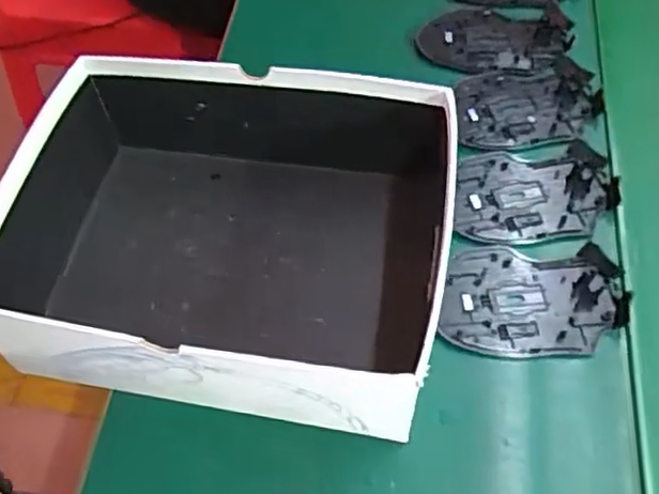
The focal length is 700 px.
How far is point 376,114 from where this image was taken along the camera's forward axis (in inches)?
17.45

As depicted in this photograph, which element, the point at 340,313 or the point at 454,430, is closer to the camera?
the point at 454,430

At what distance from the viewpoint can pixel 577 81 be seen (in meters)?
0.53

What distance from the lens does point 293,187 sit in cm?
48.8

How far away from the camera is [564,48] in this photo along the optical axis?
55.1cm

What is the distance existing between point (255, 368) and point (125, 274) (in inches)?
6.26

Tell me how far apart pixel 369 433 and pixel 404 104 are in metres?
0.20

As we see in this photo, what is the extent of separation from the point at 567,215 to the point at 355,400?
214 mm

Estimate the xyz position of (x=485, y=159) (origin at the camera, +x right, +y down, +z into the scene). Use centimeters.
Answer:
(10.9, -6.1, 49.6)

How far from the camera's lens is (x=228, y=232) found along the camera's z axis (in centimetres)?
46.6

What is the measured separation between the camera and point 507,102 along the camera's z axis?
20.80 inches

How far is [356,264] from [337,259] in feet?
0.04

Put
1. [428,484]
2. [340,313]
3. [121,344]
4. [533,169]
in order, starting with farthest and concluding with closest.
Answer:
[533,169], [340,313], [428,484], [121,344]

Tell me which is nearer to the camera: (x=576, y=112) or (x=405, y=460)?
(x=405, y=460)

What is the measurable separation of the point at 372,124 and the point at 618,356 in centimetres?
20.4

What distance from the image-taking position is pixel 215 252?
1.503ft

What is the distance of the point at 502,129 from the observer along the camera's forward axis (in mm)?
512

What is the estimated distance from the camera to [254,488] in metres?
0.38

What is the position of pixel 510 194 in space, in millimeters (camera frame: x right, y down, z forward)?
(122, -36, 478)

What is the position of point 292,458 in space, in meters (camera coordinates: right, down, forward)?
(-0.020, 0.116, 0.384)

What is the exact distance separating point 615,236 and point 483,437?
17.1cm

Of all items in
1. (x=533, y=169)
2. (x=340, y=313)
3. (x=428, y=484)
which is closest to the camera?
(x=428, y=484)

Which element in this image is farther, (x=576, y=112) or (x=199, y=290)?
(x=576, y=112)
